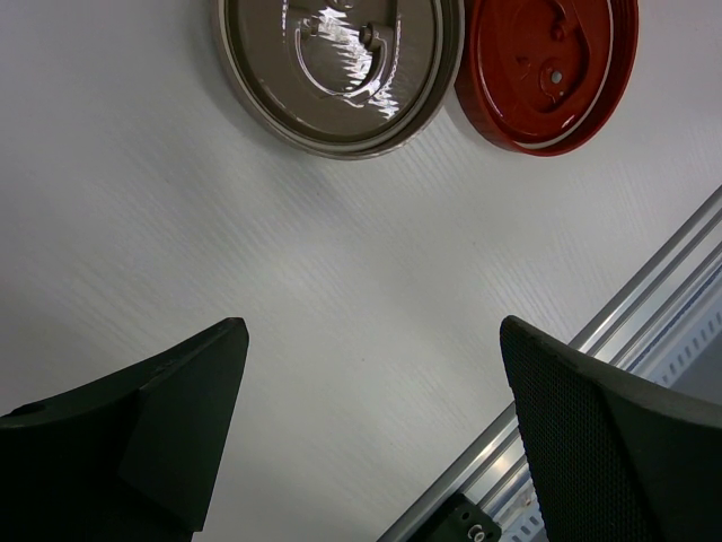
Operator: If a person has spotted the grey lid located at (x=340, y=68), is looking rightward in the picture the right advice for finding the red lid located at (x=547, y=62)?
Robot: yes
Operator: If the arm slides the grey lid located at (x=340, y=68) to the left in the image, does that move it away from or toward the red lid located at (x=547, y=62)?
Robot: away from
